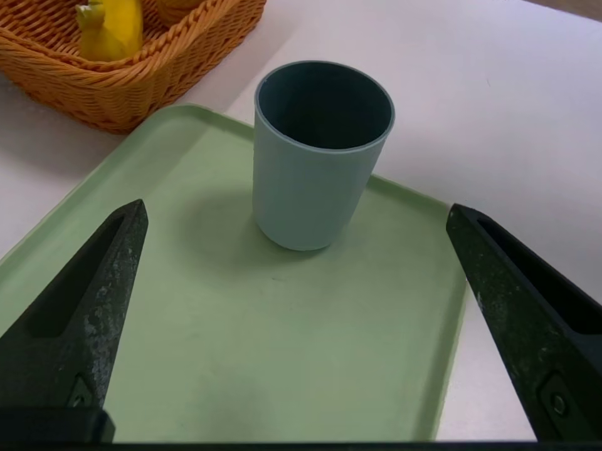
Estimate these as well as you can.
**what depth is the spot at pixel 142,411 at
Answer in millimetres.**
About 208 mm.

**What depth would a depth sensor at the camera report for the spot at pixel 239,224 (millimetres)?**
About 285 mm.

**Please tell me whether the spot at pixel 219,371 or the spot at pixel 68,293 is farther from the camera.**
The spot at pixel 219,371.

